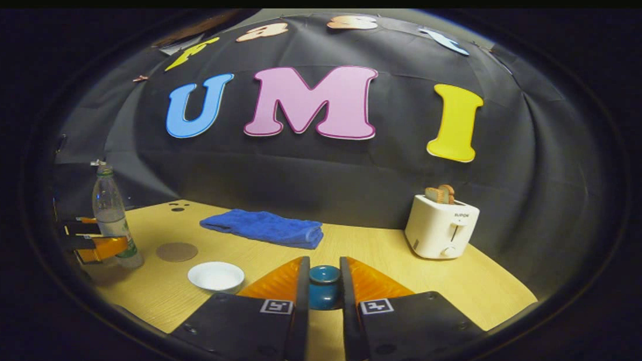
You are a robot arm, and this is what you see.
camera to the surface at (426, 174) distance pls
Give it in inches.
19.6

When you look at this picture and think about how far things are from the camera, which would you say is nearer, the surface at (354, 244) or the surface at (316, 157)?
surface at (354, 244)

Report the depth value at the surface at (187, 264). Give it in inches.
10.2

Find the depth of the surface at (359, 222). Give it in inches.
22.7

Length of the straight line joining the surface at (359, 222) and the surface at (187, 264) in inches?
19.8

